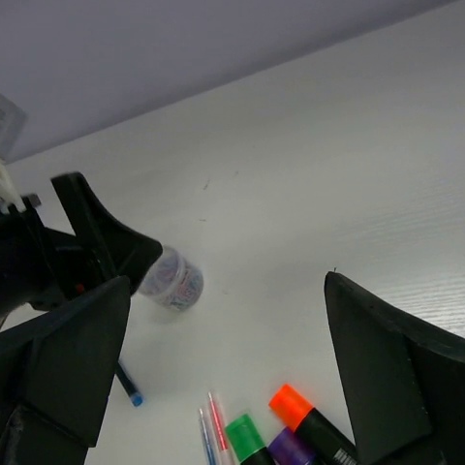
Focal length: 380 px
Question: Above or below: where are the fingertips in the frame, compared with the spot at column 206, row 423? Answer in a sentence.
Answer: The fingertips appear above the spot at column 206, row 423 in the frame.

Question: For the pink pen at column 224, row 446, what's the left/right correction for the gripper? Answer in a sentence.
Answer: Centering the tool tip on the pink pen at column 224, row 446 calls for a sideways translation of 0.4in left.

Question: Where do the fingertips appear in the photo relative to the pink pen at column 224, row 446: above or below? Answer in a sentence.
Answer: In the photo, the fingertips are above the pink pen at column 224, row 446.

